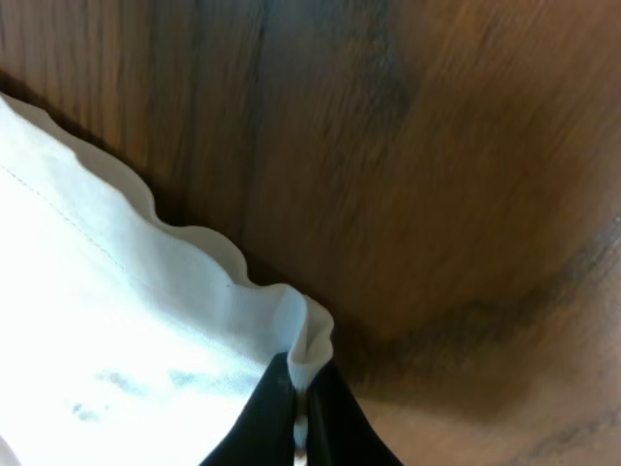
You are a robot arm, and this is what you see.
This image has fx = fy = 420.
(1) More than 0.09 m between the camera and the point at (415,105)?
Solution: No.
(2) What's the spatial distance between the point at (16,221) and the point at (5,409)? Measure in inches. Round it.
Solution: Around 4 in.
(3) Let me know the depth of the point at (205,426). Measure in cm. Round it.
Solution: Depth: 12 cm.
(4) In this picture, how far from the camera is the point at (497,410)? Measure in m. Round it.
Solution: Approximately 0.08 m.
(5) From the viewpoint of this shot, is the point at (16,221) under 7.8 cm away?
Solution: No.
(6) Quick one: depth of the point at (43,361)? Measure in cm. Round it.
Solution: It's 14 cm away.
